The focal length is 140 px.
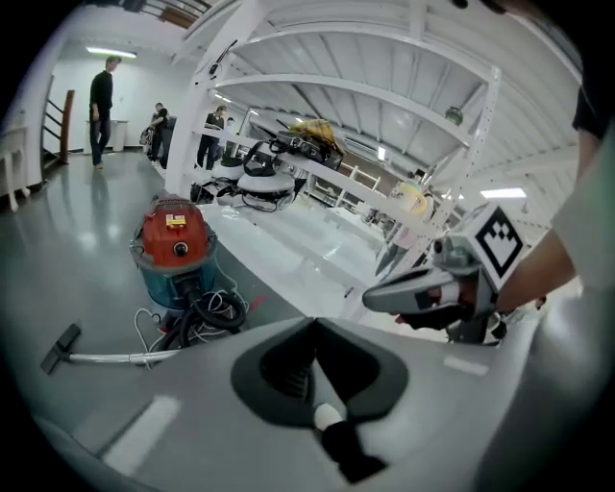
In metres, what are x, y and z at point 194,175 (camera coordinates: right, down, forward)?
(-1.074, -0.664, 1.058)

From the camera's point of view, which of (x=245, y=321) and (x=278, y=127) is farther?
(x=278, y=127)

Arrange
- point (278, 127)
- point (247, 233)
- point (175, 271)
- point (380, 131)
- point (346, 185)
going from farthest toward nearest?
point (247, 233) → point (278, 127) → point (380, 131) → point (346, 185) → point (175, 271)

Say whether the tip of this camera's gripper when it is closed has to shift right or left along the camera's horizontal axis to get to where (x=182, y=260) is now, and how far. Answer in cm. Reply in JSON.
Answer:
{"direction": "left", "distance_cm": 39.2}

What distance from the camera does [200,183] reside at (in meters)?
0.93

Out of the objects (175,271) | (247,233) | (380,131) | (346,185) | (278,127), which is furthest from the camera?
(247,233)

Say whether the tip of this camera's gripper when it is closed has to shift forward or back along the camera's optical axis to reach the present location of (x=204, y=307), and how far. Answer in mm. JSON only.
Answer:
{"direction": "forward", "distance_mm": 253}

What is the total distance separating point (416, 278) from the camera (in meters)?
0.17

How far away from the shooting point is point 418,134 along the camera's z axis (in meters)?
0.55

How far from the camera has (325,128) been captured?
0.56m

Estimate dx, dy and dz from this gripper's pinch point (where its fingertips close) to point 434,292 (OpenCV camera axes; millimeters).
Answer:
(114, -8, 3)

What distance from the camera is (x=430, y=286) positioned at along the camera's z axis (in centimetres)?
11.5

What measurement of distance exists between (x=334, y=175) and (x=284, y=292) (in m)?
0.82

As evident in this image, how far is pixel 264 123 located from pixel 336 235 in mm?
1039

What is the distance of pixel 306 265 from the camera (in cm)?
143.3

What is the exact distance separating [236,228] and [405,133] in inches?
64.23

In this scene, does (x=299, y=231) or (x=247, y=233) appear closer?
(x=299, y=231)

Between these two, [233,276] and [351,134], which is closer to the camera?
[233,276]

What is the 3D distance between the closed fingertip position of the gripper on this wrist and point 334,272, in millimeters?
592

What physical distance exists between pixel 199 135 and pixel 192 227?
1.41m

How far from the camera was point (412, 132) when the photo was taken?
0.57m

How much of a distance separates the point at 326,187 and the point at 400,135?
17.716ft

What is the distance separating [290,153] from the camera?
593 mm

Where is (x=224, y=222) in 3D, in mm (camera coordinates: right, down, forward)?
(-936, -264, 1438)

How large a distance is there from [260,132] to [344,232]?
3.580 ft

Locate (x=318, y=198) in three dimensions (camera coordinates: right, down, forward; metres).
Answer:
(0.346, -1.988, 5.789)

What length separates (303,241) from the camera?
2.503 feet
